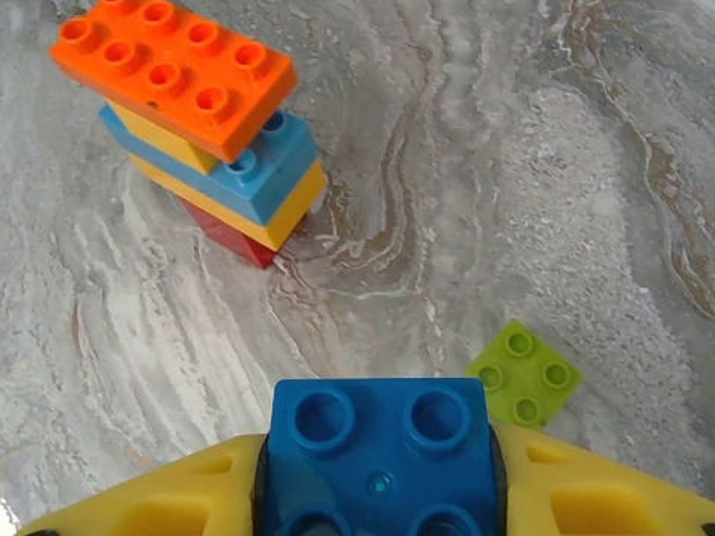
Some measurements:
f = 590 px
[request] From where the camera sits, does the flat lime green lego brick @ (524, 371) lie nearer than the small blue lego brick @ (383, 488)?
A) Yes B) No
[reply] B
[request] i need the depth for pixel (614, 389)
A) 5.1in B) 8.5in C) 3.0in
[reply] B
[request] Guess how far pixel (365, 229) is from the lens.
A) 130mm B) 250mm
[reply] B
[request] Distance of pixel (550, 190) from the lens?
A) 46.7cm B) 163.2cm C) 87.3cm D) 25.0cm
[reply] D
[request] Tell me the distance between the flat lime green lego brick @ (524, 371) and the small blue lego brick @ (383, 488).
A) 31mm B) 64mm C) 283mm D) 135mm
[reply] D
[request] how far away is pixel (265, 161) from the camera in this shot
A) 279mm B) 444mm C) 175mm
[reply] C
